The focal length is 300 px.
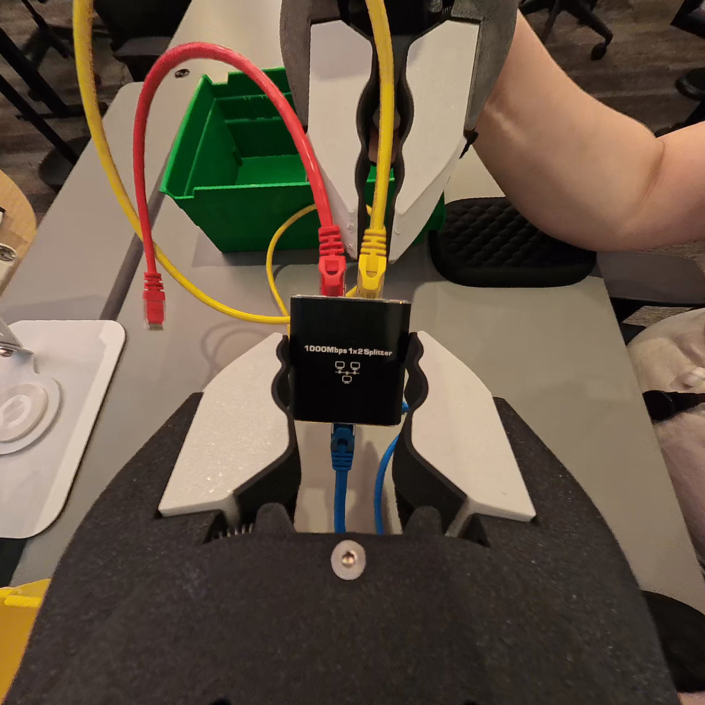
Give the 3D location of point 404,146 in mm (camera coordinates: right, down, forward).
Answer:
(21, -83, 119)

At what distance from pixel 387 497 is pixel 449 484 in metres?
0.23

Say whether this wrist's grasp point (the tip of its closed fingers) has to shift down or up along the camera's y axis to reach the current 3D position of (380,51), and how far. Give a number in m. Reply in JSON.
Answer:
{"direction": "up", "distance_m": 0.107}

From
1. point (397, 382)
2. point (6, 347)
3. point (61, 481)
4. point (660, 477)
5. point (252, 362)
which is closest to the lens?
point (252, 362)

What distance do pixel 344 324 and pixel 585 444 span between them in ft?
0.93

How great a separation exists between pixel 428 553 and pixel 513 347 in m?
0.31

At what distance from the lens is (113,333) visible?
0.35 metres

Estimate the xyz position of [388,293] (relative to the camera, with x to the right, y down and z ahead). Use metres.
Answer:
(0.043, -0.071, 0.352)

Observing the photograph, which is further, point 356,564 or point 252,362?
point 252,362

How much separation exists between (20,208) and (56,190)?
6.073ft

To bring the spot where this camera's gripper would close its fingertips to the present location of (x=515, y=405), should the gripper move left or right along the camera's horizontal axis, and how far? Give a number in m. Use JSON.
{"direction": "right", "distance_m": 0.162}

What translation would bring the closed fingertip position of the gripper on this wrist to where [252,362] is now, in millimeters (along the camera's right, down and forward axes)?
(-33, 12, -41)

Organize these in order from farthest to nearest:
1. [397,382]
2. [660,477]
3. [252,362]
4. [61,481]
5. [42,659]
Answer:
1. [61,481]
2. [660,477]
3. [397,382]
4. [252,362]
5. [42,659]

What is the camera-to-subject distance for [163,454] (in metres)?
0.07

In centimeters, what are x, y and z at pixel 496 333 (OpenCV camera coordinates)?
(15.7, -2.0, 32.3)

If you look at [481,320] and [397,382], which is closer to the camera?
[397,382]

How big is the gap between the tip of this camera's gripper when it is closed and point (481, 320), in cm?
23.8

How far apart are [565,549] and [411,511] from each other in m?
0.23

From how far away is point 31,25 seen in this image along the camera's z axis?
90.41 inches

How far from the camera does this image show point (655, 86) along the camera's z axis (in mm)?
1520

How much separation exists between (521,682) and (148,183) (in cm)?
61.6

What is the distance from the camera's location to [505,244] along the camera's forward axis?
346 mm

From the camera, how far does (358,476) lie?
0.28 meters

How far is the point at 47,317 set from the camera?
0.37 metres

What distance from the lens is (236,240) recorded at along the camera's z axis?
37.0cm

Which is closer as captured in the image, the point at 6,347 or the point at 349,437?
the point at 349,437

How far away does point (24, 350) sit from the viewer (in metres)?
0.34
